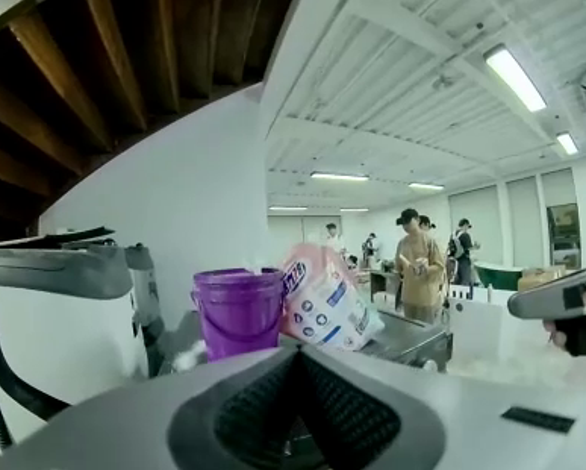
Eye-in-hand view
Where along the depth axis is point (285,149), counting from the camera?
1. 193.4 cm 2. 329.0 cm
2

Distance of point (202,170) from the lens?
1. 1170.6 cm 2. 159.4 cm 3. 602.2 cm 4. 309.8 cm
2

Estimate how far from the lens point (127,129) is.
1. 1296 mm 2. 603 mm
1

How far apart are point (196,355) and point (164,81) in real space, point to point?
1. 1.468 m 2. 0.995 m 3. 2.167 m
1

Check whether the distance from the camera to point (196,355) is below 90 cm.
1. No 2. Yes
2

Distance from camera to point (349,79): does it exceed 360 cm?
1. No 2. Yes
1

